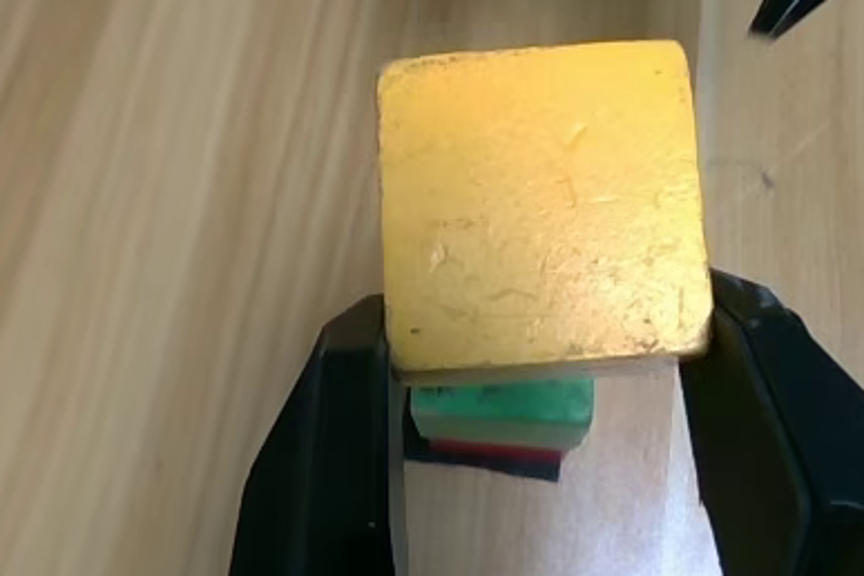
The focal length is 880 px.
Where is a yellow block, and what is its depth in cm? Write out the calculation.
Pixel: (543, 204)
Edges: (528, 46), (553, 365)
Span in the image = √((553 - 528)² + (365 - 46)²) = 320 px
True span ≈ 4.1 cm
Distance = focal length × true span / span in the image = 880 × 4.1 / 320 = 11.3 cm
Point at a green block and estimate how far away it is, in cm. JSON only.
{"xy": [503, 409], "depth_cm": 19.7}
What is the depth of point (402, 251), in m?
0.11
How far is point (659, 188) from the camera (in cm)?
10.9
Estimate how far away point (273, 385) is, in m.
0.28
